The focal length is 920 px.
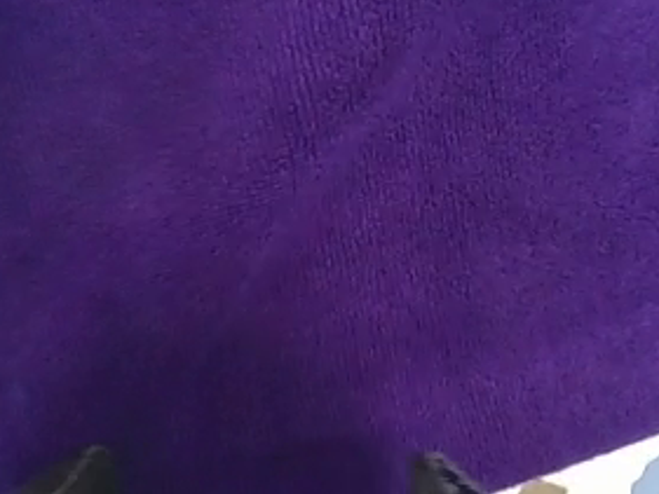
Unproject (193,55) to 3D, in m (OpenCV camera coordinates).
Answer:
(-0.022, -0.030, 0.148)

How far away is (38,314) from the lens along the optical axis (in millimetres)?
153

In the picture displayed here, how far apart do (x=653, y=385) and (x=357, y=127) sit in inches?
3.44

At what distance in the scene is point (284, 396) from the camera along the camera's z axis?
0.168 meters

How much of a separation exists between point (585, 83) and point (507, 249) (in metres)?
0.033

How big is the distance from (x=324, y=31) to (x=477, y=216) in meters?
0.044

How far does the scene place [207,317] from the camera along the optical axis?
16.1 cm

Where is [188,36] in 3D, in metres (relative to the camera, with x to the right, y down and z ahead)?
(-0.022, -0.033, 0.147)

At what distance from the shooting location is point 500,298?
17.5 centimetres

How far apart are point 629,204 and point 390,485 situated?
7.2cm

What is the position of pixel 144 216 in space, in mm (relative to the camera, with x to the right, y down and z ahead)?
(-31, -5, 153)

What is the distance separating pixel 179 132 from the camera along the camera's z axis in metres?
0.151

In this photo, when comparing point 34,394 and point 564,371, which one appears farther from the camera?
point 564,371

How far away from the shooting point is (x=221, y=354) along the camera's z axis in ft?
0.535

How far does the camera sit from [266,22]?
150 mm

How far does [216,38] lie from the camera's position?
14.8cm

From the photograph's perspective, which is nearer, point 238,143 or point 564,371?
point 238,143

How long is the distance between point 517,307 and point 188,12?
0.268 feet

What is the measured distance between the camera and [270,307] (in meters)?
0.163

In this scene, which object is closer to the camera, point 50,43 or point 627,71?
point 50,43
